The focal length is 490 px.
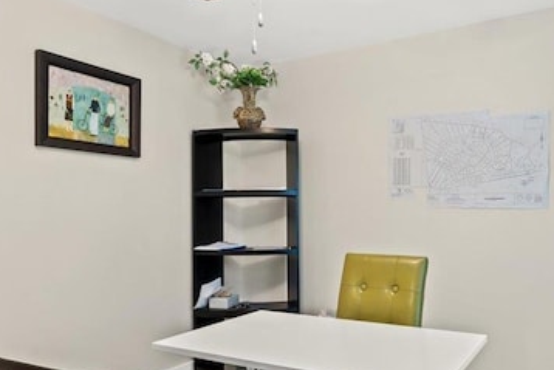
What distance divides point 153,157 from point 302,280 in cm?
137

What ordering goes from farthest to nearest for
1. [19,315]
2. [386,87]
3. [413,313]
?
[386,87], [19,315], [413,313]

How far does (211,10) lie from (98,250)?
1584 millimetres

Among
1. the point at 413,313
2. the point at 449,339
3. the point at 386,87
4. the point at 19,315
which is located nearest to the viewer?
the point at 449,339

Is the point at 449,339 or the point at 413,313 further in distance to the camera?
the point at 413,313

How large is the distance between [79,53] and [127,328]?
1.69 m

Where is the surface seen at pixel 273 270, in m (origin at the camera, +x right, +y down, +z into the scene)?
(-0.02, 0.68, 3.85)

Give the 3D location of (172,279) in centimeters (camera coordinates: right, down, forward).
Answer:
(-72, 68, 359)

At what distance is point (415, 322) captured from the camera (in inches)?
81.8

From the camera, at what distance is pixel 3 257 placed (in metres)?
2.71

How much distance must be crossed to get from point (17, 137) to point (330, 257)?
2.02 meters

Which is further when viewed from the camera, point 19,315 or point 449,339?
point 19,315

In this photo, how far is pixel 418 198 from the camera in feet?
10.4

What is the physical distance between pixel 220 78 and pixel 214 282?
1496 millimetres

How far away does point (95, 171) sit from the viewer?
3164 mm

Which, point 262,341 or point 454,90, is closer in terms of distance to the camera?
point 262,341

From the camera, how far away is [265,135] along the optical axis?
3.61m

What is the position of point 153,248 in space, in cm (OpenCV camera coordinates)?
(-81, 44, 348)

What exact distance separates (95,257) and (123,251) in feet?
0.64

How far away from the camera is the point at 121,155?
10.8 feet

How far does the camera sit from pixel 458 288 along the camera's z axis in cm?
297

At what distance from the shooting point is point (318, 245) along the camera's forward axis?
3.64 meters

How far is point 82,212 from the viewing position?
3.09 m
